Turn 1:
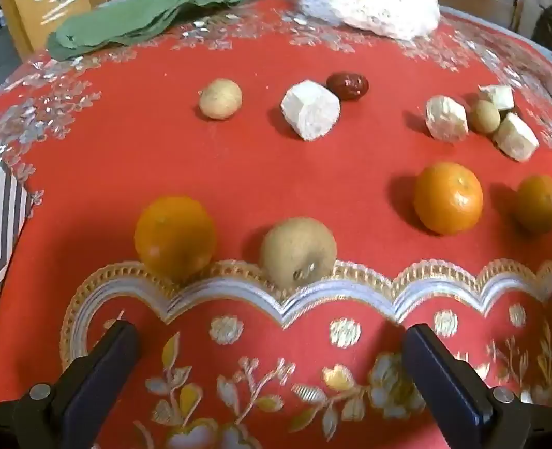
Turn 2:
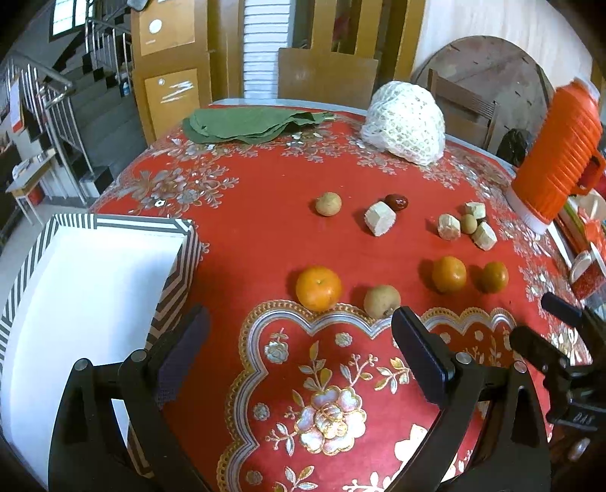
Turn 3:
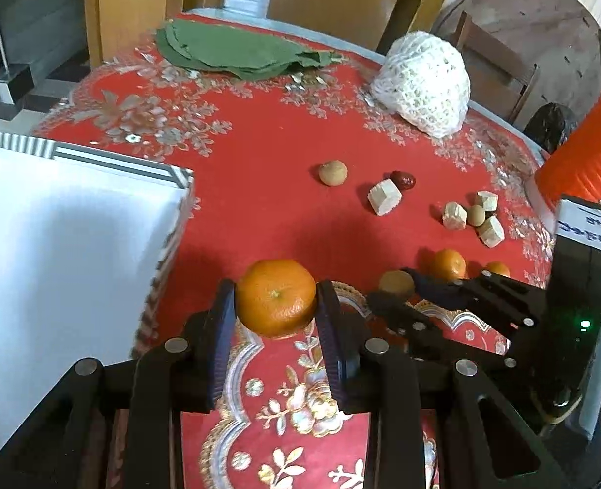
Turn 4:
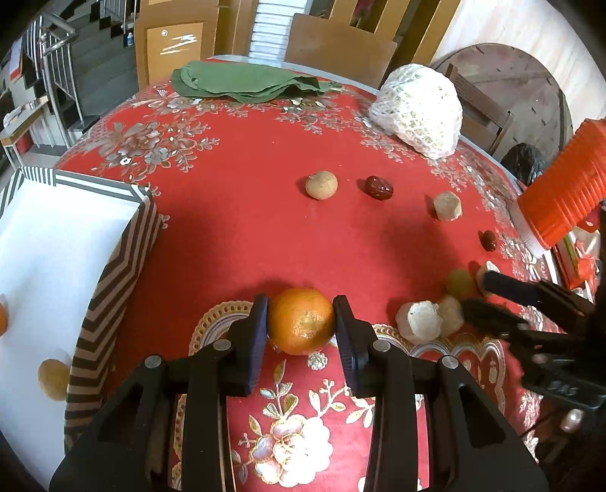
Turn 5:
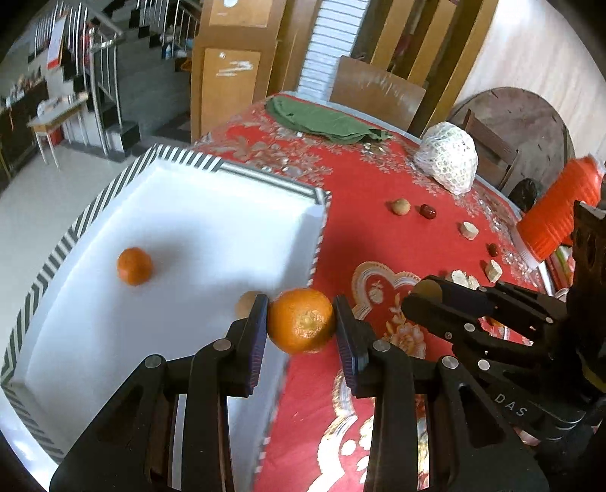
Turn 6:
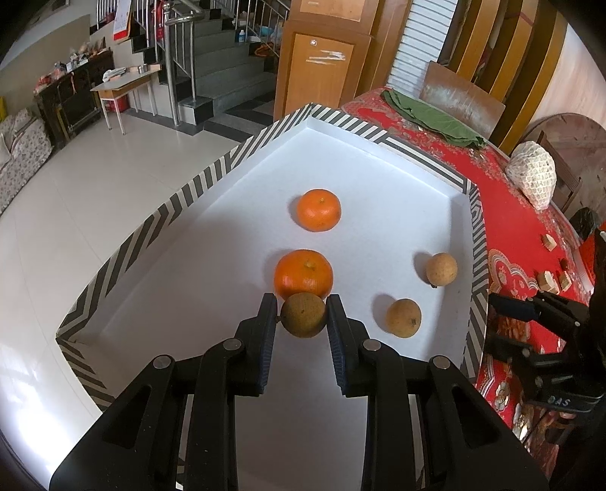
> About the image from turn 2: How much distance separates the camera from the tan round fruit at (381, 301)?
Approximately 15.2 cm.
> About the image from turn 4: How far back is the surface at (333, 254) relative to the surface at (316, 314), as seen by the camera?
Approximately 6.3 cm.
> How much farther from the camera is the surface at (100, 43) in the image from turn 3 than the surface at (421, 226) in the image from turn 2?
52.3 cm.
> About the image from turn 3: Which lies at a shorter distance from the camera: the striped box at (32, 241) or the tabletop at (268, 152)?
The striped box.
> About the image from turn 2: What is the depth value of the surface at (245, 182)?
Approximately 26.0 cm.
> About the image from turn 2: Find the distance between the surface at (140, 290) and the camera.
Approximately 15.9 cm.
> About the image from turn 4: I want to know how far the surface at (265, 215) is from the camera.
Approximately 17.0 cm.
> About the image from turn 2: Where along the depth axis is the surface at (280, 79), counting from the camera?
Approximately 76.0 cm.
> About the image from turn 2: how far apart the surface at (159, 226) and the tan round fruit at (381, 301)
Approximately 18.5 cm.
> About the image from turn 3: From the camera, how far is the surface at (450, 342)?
Approximately 15.2 cm.
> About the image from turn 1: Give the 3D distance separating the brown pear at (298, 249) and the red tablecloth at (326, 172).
Approximately 6.6 cm.
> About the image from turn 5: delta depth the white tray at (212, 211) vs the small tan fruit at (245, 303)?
Approximately 7.0 cm.
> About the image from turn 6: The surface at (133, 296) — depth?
Approximately 12.5 cm.
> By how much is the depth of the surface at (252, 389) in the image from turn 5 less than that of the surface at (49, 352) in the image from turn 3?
6.6 cm.
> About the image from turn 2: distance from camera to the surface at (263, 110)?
Approximately 34.1 cm.
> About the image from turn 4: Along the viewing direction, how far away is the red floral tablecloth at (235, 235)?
Approximately 15.6 cm.
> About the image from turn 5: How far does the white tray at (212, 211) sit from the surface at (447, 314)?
Approximately 22.5 cm.
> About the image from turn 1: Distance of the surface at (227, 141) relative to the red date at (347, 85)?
Approximately 8.4 cm.
